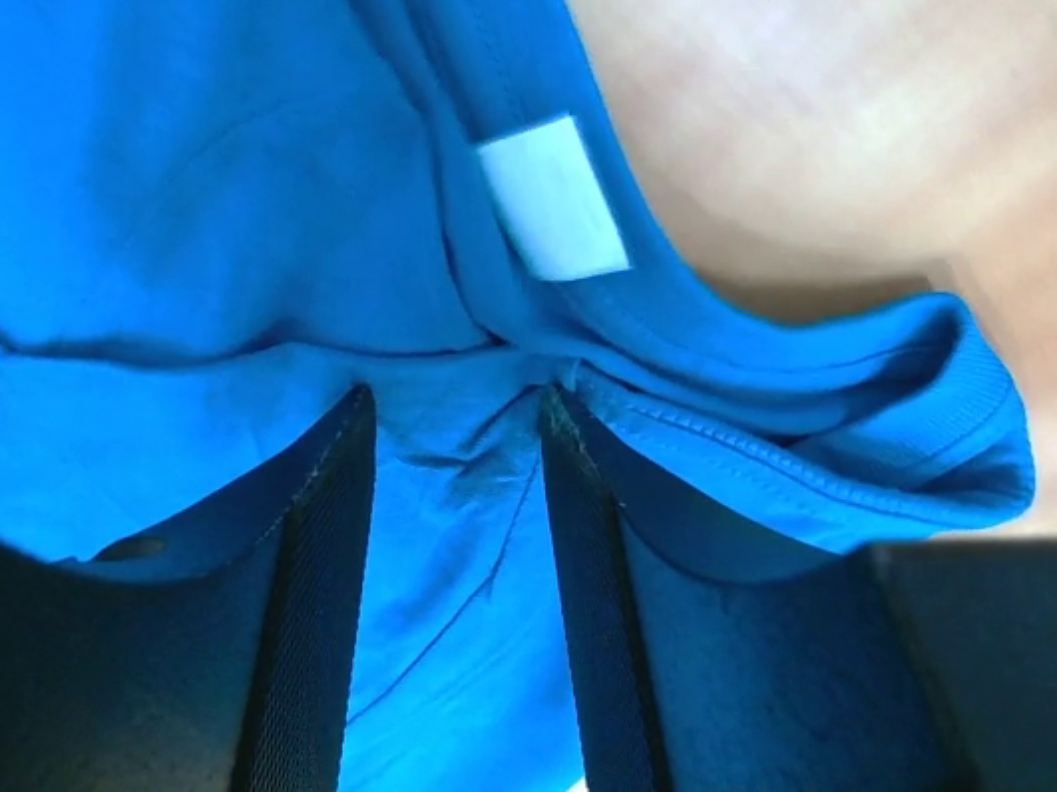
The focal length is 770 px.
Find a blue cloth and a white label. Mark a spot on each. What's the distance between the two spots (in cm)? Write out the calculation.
Blue cloth: at (170, 90), depth ≈ 12.7 cm
White label: at (556, 213), depth ≈ 13.1 cm
Difference in the image plane ≈ 6.7 cm
Depth difference = 13.1 − 12.7 = 0.4 cm
Straight-line distance = √(difference in the image plane² + depth difference²) = √(6.7² + 0.4²) = 6.7 cm
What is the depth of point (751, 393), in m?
0.144
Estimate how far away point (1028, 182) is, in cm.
13.2
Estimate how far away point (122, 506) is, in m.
0.161
